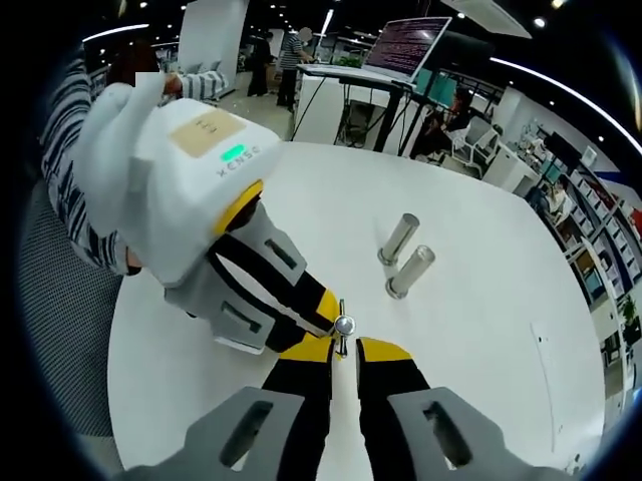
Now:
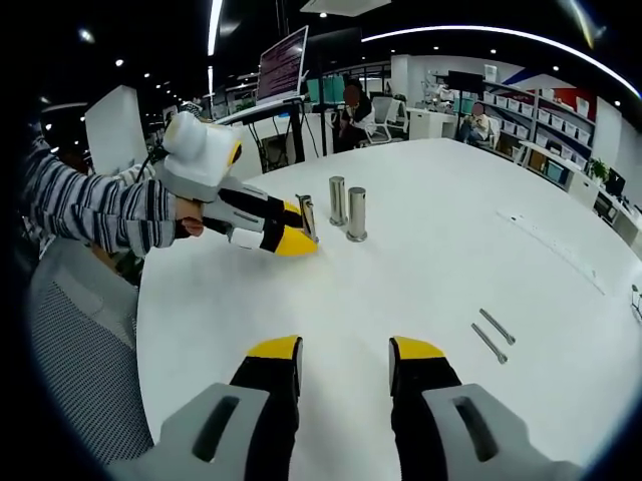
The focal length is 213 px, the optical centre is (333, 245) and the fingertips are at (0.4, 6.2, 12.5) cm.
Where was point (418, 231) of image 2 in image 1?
[455, 315]
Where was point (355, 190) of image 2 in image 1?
[424, 252]
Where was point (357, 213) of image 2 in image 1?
[411, 274]
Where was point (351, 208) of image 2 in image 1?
[410, 267]
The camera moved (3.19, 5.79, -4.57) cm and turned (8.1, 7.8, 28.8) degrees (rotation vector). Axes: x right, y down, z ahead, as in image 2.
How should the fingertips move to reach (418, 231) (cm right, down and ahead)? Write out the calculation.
Same point in image 1: (455, 315)
Lens distortion: significant, but it mostly cancels in the depth
Without the rotation = (455, 315) rotated by (-8.1, -7.8, -28.8) degrees = (448, 283)
Parallax in y = 283 − 231 = 52 px
Pixels from centre = 283 − 245 = 38 px
Depth = (focal length × move down − pixels from centre × move ahead) / parallax = (213 × 5.79 − 38 × (-4.57)) / 52 = (1233.27 − (-173.66)) / 52 = 1406.93 / 52 = 27.1 cm
Right of the camera ≈ 11.5 cm
Down from the camera ≈ -1.8 cm
From the fingertips = (right, down, depth) − fingertips = (11.5, -1.8, 27.1) − (0.4, 6.2, 12.5) = (11.1, -8.0, 14.6) cm
Between the fingers? no
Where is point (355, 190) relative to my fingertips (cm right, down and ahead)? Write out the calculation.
Same point in image 1: (424, 252)
Lens distortion: small
Without the rotation = (424, 252) rotated by (-8.1, -7.8, -28.8) degrees = (392, 244)
Parallax in y = 244 − 190 = 54 px
Pixels from centre = 244 − 245 = -1 px
Depth = (focal length × move down − pixels from centre × move ahead) / parallax = (213 × 5.79 − (-1) × (-4.57)) / 54 = (1233.27 − 4.57) / 54 = 1228.7 / 54 = 22.8 cm
Right of the camera = (x − centre x) × depth / focal length = (355 − 333) × 22.8 / 213 = 2.4 cm
Down from the camera = (y − centre y) × depth / focal length = (190 − 245) × 22.8 / 213 = -5.9 cm
From the fingertips = (right, down, depth) − fingertips = (2.4, -5.9, 22.8) − (0.4, 6.2, 12.5) = (2.0, -12.1, 10.3) cm
Between the fingers? no
